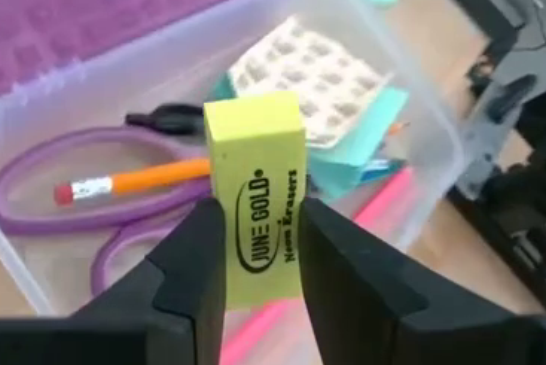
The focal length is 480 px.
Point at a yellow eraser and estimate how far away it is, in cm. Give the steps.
Pixel: (253, 124)
Endpoints: (223, 204), (303, 195)
Apparent span = sqrt((303 - 223)^2 + (204 - 195)^2) = 81 px
Real span: about 1.7 cm
Distance from the camera = focal length * real span / apparent span = 480 * 1.7 / 81 = 10.1 cm
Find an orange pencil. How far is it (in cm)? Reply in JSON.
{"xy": [131, 182], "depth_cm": 18.2}
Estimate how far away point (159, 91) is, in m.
0.21
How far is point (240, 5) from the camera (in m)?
0.22
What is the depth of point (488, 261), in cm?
48.3
